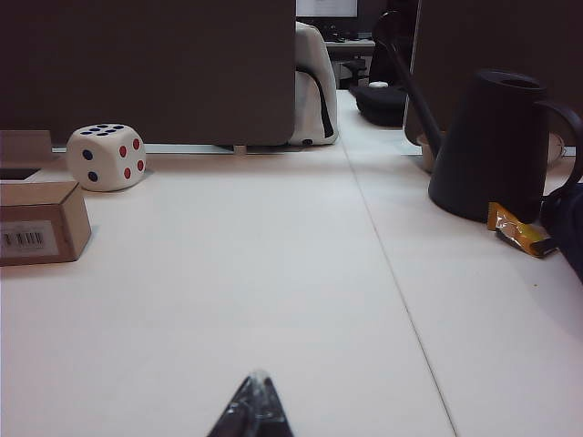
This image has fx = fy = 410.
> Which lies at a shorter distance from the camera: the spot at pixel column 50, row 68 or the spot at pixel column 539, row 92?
spot at pixel column 539, row 92
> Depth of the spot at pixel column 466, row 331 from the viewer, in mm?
348
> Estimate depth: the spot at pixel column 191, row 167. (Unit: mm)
703
